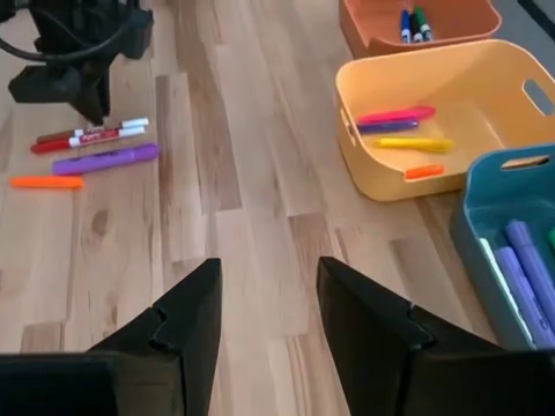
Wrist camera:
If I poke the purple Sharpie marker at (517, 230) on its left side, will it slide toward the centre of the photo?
no
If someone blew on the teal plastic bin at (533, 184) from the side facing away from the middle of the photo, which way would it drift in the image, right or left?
left
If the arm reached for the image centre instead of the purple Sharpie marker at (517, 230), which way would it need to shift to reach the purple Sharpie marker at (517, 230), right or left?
right
